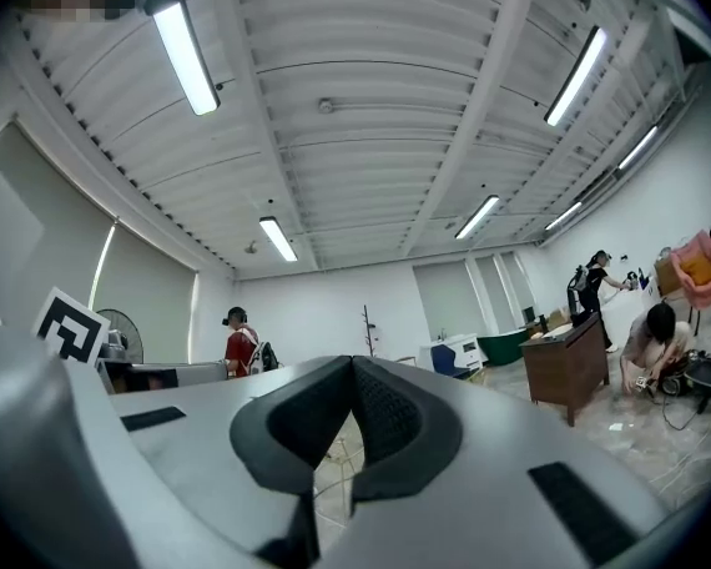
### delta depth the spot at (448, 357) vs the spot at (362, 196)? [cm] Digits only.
39

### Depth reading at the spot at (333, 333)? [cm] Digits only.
379

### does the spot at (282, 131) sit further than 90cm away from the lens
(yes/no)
yes

